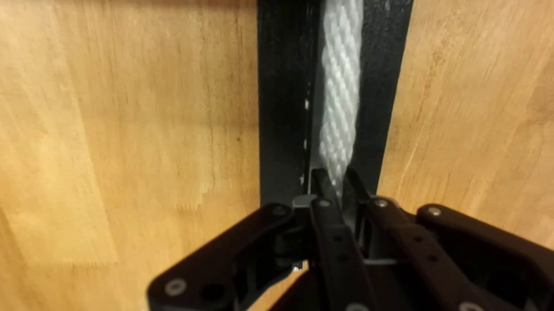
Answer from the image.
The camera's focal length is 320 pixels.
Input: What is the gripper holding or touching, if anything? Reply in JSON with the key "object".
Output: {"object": "white braided rope"}
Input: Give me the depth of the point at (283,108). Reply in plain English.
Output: The point at (283,108) sits about 162 millimetres away.
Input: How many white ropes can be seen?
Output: One
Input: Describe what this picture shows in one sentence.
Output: A black gripper is at a white braided rope that runs along a black strip or channel, with a light wooden surface on both sides.
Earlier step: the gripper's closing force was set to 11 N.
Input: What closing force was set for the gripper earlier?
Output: 11 N
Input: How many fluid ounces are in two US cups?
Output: Two US cups contain 16 US fluid ounces.
